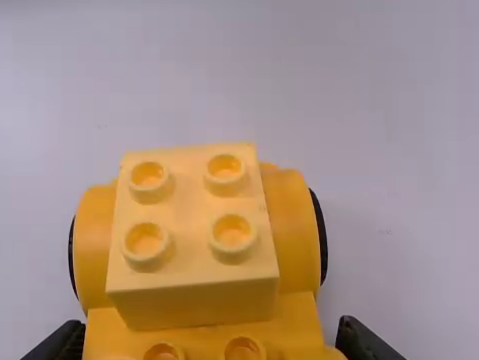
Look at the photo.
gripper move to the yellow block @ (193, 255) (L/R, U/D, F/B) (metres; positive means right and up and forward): [-0.003, +0.031, -0.009]
